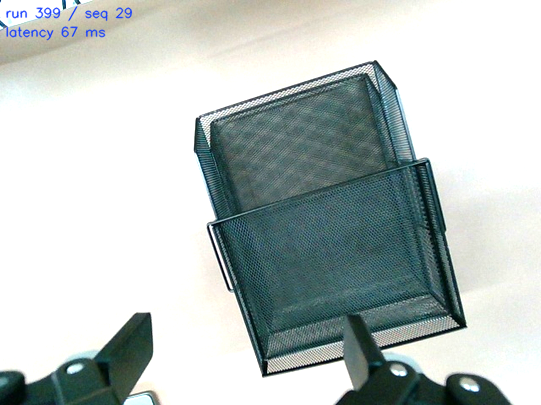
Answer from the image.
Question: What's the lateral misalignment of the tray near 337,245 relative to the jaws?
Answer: Looks like 0.117 meters right.

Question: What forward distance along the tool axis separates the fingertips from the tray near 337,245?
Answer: 0.350 meters along the approach axis.

